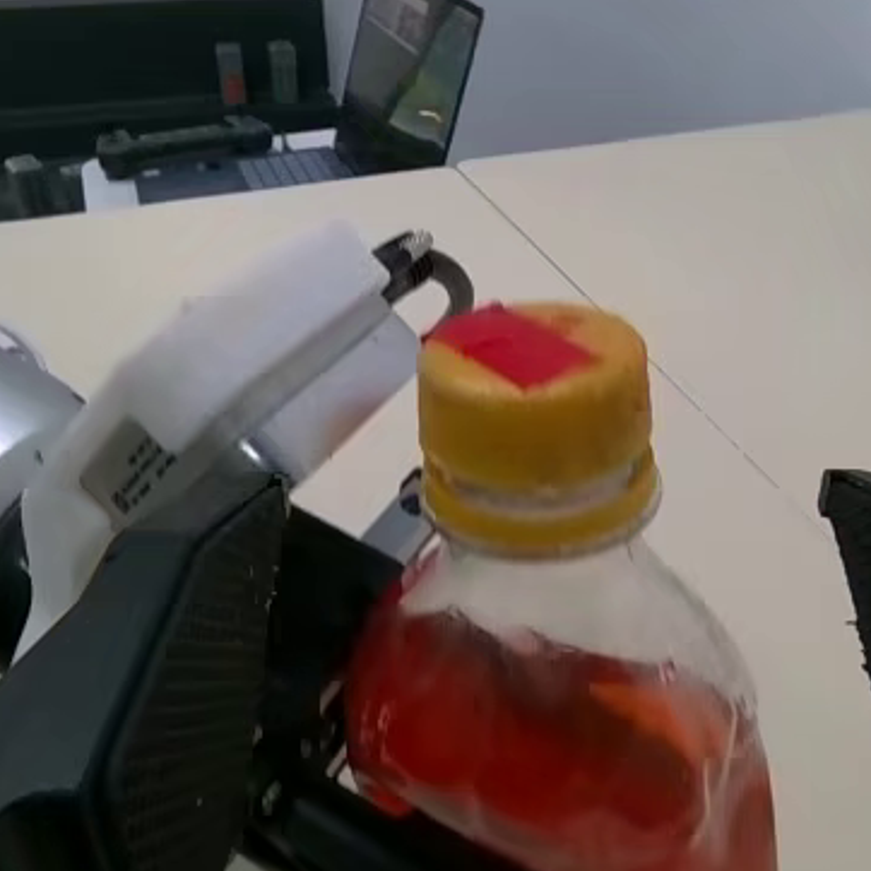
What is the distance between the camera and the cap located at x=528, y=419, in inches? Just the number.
3.9
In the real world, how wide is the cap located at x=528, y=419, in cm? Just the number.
2.6
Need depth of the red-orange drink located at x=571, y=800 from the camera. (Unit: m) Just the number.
0.120
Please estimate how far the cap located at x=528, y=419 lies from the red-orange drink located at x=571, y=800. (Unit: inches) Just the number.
2.1
